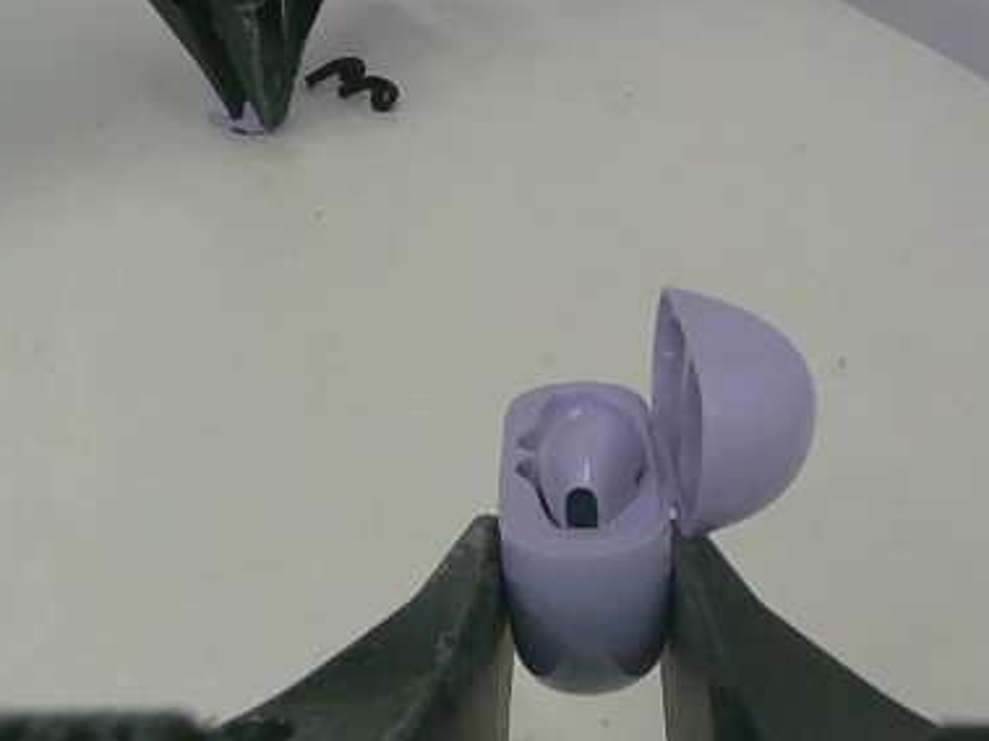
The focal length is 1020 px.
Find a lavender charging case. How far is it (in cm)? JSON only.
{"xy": [606, 468], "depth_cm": 12.1}
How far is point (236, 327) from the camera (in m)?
0.39
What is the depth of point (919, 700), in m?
0.31
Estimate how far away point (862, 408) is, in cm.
40.0
